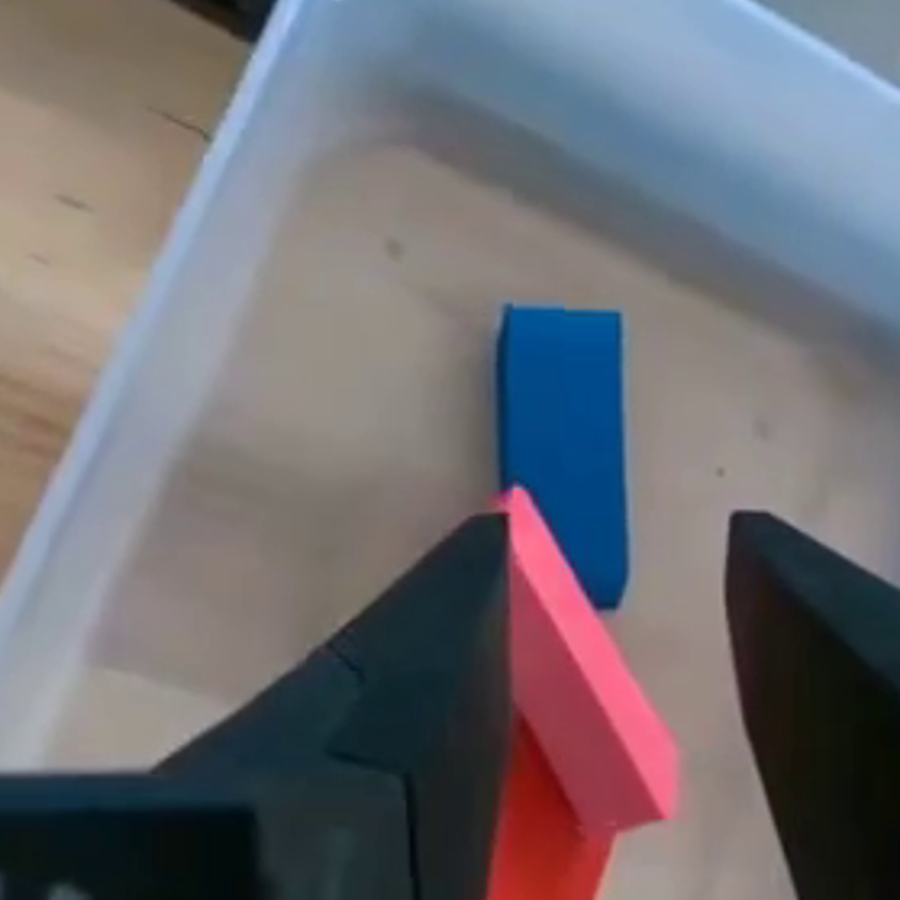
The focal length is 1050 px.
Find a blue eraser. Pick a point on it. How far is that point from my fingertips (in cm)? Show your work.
Where the fingertips would meet: at (632, 553), depth: about 10.9 cm
Blue eraser: at (562, 440), depth: about 16.5 cm
Forward = object depth - fingertip depth = 16.5 - 10.9 = 5.6 cm
Right of the fingertips: about -0.6 cm
Down from the fingertips: about -0.8 cm
Distance = sqrt(forward^2 + right^2 + down^2) = sqrt(5.6^2 + (-0.6)^2 + (-0.8)^2) = 5.7 cm
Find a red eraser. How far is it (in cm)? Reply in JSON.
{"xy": [562, 714], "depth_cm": 11.1}
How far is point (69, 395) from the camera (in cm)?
15.3
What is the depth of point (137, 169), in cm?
16.0
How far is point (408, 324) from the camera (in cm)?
17.0
